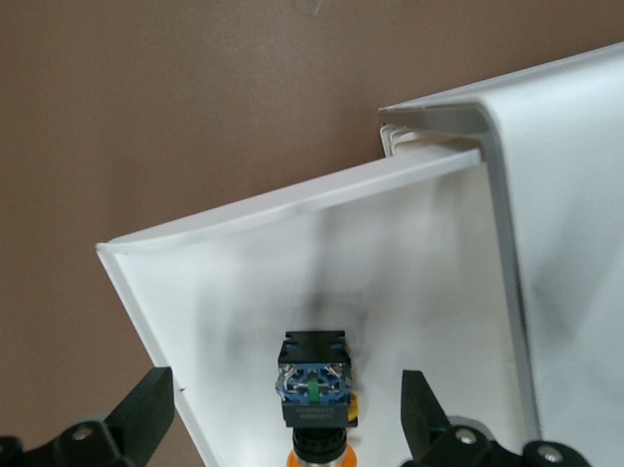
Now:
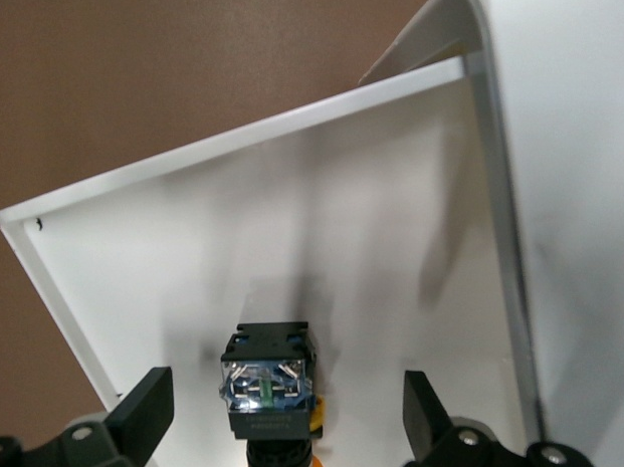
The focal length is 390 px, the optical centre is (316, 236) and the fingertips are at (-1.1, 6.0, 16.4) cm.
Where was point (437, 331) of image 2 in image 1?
[450, 340]
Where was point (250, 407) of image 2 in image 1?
[300, 400]
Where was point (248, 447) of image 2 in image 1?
[295, 433]
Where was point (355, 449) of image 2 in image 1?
[380, 438]
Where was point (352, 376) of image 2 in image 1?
[379, 376]
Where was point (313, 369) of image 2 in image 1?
[350, 370]
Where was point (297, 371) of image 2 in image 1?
[339, 372]
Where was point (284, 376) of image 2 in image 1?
[329, 375]
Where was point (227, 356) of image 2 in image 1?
[282, 359]
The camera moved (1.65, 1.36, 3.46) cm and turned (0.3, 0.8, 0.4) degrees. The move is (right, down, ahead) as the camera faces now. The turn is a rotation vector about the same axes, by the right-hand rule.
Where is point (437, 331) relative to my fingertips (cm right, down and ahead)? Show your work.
Same point in image 1: (450, 340)
Lens distortion: small
Without the rotation = (450, 340) rotated by (-0.3, -0.8, -0.4) degrees = (445, 341)
Disparity in y = 341 − 331 = 10 px
Pixels from centre = 341 − 236 = 105 px
Depth = (focal length × move down − pixels from centre × move ahead) / disparity = (390 × 1.36 − 105 × 3.46) / 10 = (530.4 − 363.3) / 10 = 167.1 / 10 = 16.7 cm
Right of the camera = (x − centre x) × depth / focal length = (437 − 316) × 16.7 / 390 = 5.2 cm
Down from the camera = (y − centre y) × depth / focal length = (331 − 236) × 16.7 / 390 = 4.1 cm
Offset = (right, down, depth) − fingertips = (5.2, 4.1, 16.7) − (-1.1, 6.0, 16.4) = (6.3, -1.9, 0.3) cm
Between the fingers? no
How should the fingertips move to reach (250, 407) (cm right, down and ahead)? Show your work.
Same point in image 1: (300, 400)
Lens distortion: small
Without the rotation = (300, 400) rotated by (-0.3, -0.8, -0.4) degrees = (296, 403)
Disparity in x = 296 − 250 = 46 px
Pixels from centre = 296 − 316 = -20 px
Depth = (focal length × move right − pixels from centre × move ahead) / disparity = (390 × 1.65 − (-20) × 3.46) / 46 = (643.5 − (-69.2)) / 46 = 712.7 / 46 = 15.5 cm
Right of the camera = (x − centre x) × depth / focal length = (250 − 316) × 15.5 / 390 = -2.6 cm
Down from the camera = (y − centre y) × depth / focal length = (407 − 236) × 15.5 / 390 = 6.8 cm
Offset = (right, down, depth) − fingertips = (-2.6, 6.8, 15.5) − (-1.1, 6.0, 16.4) = (-1.5, 0.8, -0.9) cm
Between the fingers? yes
